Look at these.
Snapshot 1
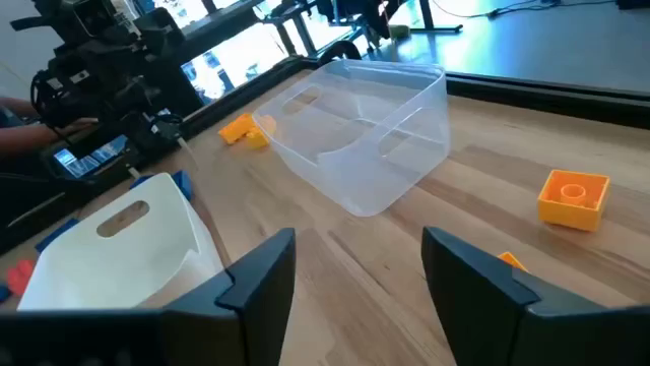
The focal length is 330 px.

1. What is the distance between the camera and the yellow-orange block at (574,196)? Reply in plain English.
Around 21.1 centimeters.
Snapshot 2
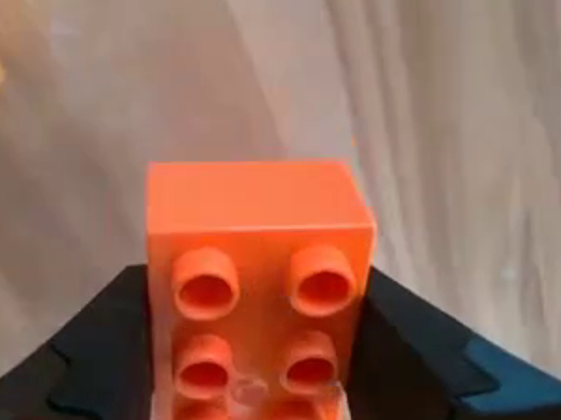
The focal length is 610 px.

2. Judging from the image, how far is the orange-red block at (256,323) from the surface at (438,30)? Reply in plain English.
Estimated: 6.6 centimeters.
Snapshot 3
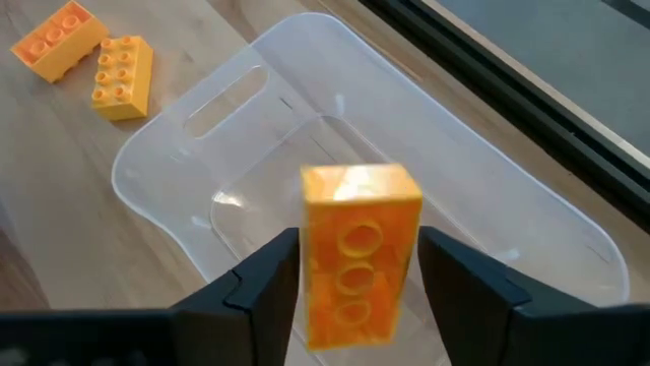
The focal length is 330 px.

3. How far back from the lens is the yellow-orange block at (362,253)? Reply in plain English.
Looks like 9.5 centimeters.
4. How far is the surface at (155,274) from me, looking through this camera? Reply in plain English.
21.6 centimeters or so.
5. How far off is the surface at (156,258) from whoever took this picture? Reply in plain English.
Maybe 22.0 centimeters.
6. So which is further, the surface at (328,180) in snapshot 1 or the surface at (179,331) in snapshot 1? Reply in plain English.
My answer is the surface at (328,180) in snapshot 1.
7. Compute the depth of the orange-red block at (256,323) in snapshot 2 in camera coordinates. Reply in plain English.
9.1 centimeters, roughly.
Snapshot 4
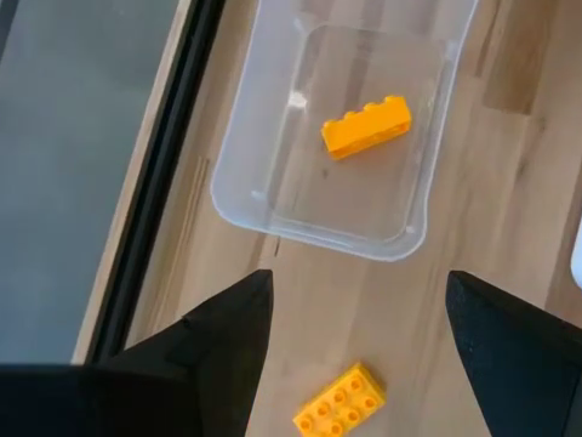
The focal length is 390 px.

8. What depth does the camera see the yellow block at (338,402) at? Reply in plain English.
Roughly 28.6 centimeters from the viewpoint.
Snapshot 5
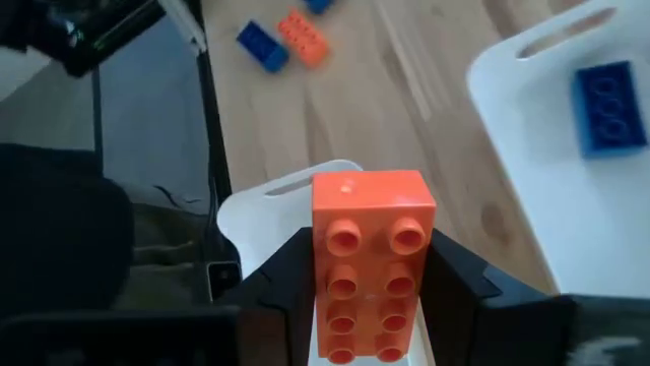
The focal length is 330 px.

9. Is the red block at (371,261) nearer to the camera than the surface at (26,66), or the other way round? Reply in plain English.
Should be the red block at (371,261).
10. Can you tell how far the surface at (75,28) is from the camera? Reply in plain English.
The surface at (75,28) sits about 52.5 centimeters away.
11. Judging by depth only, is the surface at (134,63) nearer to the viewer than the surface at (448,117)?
no
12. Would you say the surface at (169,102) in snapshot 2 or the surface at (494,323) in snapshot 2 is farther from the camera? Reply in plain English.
The surface at (494,323) in snapshot 2, it's more distant.
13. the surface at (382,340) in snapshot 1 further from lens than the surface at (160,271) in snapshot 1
no
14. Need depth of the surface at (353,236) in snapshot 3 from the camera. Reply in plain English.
It's roughly 9.2 centimeters from the lens.
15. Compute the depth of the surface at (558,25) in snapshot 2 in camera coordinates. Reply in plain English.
Estimated at 12.2 centimeters.
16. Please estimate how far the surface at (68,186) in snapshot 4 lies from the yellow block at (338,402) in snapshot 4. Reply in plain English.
Approximately 132.9 centimeters.
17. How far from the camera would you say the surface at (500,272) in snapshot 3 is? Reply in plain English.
The depth is 7.2 centimeters.
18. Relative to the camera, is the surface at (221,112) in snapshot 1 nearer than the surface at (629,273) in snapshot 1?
no
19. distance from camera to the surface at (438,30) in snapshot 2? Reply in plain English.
Somewhere near 11.9 centimeters.
